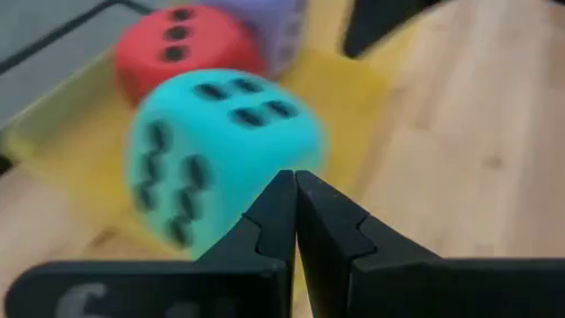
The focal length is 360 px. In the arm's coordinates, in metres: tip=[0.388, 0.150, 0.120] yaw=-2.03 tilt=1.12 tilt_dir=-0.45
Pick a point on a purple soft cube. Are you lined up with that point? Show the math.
Purple soft cube: pixel (257, 0)
Going straight down, the gripper lands at: (286, 315)
Offset right in the image: about -0.018 m
Offset up in the image: about 0.187 m
Image right, in the arm's axes = (cos(yaw), sin(yaw)) = (cos(-2.03), sin(-2.03)) = (-0.443, -0.896)
Image up, in the arm's axes = (-sin(yaw), cos(yaw)) = (0.896, -0.443)
Move = offset right * image right + offset up * image up = -0.018 * (-0.443, -0.896) + 0.187 * (0.896, -0.443) = (0.176, -0.067) m
Target = tip + move = (0.388, 0.150) + (0.176, -0.067) = (0.564, 0.083) m
Length of the move = sqrt(0.176^2 + (-0.067)^2) = 0.188 m
Lined up (within 0.02 m)? 0.188 >= 0.02, so no
